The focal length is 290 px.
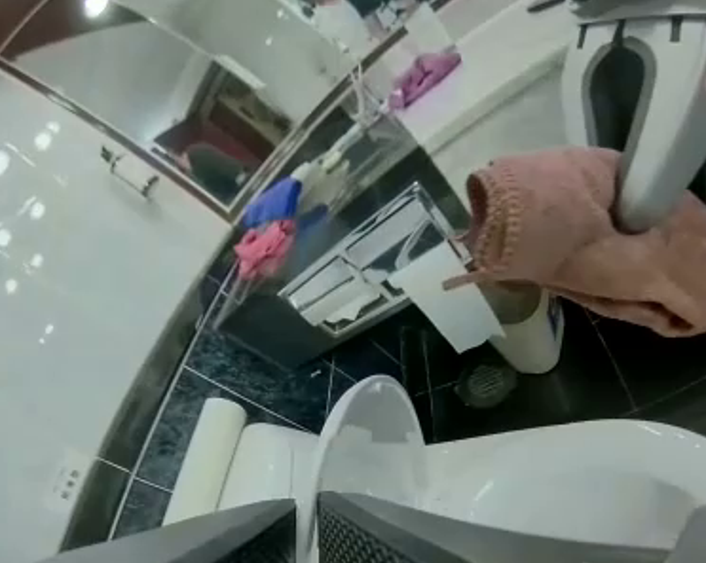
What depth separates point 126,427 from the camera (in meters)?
0.33

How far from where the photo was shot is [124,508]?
253 millimetres

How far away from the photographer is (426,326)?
129.0cm

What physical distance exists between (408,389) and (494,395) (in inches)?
13.97

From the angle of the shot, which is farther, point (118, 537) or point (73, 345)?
point (73, 345)

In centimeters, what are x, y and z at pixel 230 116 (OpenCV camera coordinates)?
(-35.4, -52.9, 81.6)

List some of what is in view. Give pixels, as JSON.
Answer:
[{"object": "cloth", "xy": [594, 241]}, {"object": "seat", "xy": [594, 480]}, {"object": "toilet lid", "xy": [361, 457]}]

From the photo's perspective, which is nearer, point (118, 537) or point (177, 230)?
point (118, 537)

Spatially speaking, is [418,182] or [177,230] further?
[177,230]

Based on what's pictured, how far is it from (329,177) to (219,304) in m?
0.39

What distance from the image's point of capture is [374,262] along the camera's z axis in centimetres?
47.5

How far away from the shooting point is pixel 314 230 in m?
0.46

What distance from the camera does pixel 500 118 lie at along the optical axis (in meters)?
0.34

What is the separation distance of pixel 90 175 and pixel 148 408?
1.911 feet

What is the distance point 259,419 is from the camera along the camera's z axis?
539 millimetres

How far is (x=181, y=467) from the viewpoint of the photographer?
36.1 centimetres

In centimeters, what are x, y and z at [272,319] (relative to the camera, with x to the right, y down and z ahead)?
(-16.4, 7.5, 56.7)

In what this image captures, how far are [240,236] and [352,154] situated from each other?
0.39m
